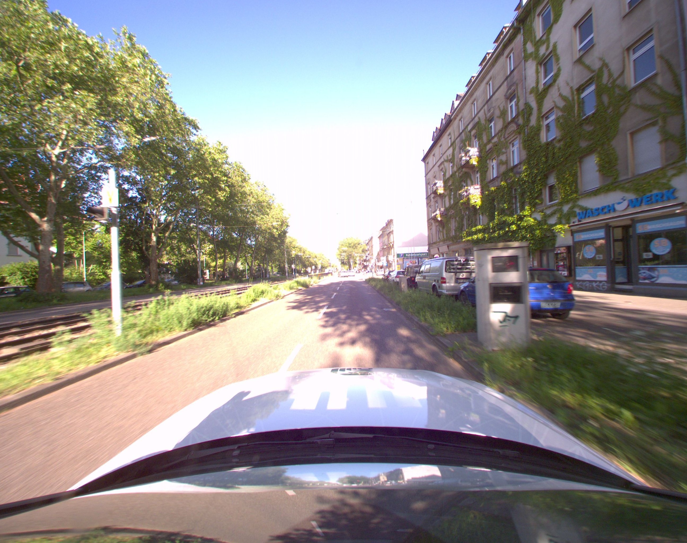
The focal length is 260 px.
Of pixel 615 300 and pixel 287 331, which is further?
pixel 615 300

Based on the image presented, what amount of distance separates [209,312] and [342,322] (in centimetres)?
382

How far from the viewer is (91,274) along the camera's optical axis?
40.8m

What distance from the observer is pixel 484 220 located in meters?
23.0

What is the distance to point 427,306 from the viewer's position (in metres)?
7.43

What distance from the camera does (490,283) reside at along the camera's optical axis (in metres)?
4.25

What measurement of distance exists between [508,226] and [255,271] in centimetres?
6236

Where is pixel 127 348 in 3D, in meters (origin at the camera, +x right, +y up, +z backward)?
(-3.99, -1.39, -4.64)

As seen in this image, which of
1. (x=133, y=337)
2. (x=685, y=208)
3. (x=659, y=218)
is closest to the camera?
(x=133, y=337)

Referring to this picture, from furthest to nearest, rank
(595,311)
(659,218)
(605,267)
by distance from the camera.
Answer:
(605,267) > (659,218) > (595,311)

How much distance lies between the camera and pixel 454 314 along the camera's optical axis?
634 centimetres

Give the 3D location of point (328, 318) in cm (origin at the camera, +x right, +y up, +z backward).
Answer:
(-64, -156, -843)

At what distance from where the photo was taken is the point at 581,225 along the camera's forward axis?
13383mm

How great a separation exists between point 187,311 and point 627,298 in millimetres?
15402

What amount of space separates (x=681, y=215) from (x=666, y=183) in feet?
4.51

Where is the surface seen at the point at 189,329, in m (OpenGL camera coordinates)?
(-3.94, -1.47, -6.39)

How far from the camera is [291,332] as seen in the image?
21.1ft

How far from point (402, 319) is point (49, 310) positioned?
20.7m

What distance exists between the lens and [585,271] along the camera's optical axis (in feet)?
44.1

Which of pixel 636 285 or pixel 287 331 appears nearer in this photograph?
pixel 287 331

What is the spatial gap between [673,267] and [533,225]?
293 inches

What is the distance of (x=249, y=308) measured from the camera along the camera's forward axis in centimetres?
1007
